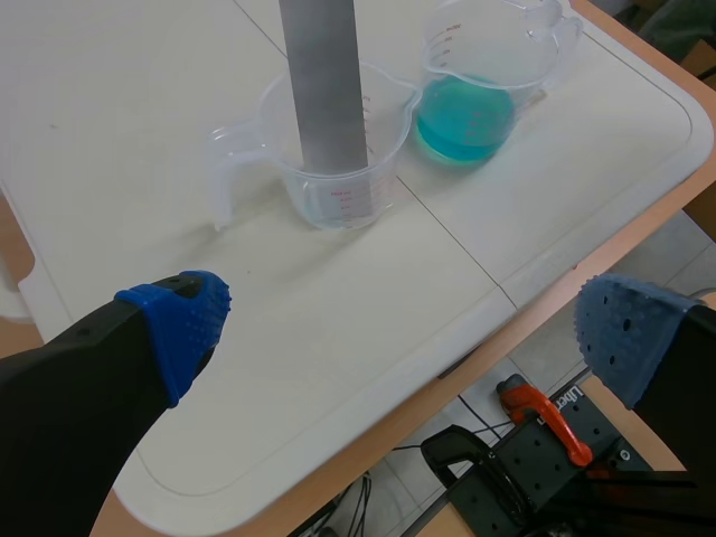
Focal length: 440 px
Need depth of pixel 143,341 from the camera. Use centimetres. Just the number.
8.3

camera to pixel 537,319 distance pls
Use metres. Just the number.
0.531

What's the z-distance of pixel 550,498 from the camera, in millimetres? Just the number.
445

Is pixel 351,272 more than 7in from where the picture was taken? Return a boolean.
True

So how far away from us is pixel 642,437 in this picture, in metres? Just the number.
0.477

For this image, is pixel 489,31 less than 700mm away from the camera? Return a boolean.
True

